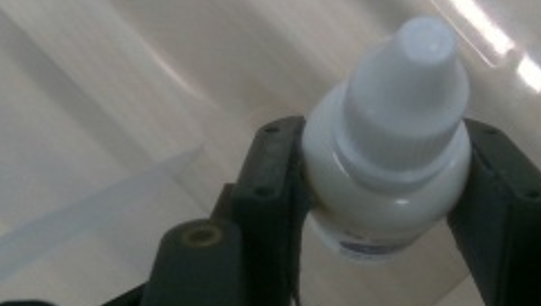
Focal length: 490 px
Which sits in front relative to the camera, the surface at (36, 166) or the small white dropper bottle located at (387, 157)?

the small white dropper bottle located at (387, 157)

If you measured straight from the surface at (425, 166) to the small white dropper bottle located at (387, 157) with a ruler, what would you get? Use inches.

0.3 inches

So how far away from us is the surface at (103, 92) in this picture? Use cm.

16.9 centimetres

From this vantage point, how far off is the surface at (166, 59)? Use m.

0.163 metres

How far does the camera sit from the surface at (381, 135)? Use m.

0.073 metres

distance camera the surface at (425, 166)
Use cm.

7.7 centimetres

